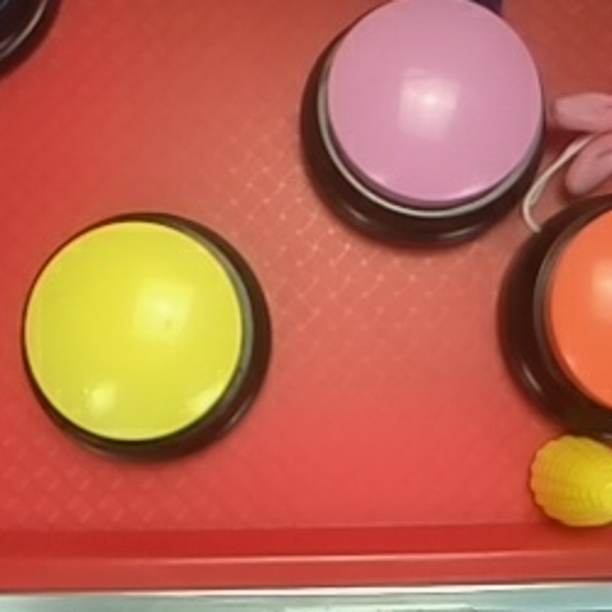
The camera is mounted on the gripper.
Prompt: How wide do my fingers need to spread to hold the yellow button (cm)? Digits only.
Response: 7.1

